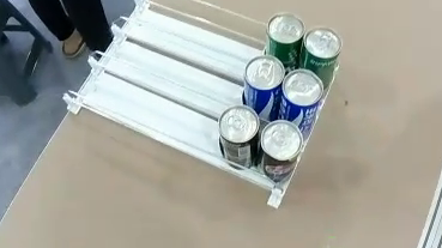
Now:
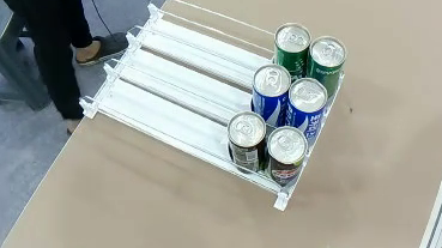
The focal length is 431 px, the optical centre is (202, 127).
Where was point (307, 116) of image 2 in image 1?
[302, 110]
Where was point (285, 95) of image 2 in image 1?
[279, 87]
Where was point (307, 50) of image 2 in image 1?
[300, 41]
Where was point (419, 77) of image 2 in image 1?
[415, 67]
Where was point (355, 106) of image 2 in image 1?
[350, 98]
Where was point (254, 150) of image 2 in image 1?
[247, 145]
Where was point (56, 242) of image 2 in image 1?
[42, 243]
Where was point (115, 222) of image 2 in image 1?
[103, 221]
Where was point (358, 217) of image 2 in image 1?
[355, 213]
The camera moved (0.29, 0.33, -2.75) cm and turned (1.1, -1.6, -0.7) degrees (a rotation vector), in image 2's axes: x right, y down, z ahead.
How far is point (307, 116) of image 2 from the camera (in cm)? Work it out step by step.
Match in image 1: (302, 110)
Lens distortion: small
With the camera's turn undone = (302, 110) rotated by (-1.1, 1.6, 0.7) degrees = (315, 119)
Disparity in x = 315 - 307 = 8 px, too small to triangulate
Depth: about 55.7 cm
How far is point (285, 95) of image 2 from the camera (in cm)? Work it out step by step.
Match in image 1: (279, 87)
Lens distortion: small
With the camera's turn undone = (279, 87) rotated by (-1.1, 1.6, 0.7) degrees = (292, 96)
Disparity in x = 292 - 285 = 7 px, too small to triangulate
Depth: about 56.6 cm
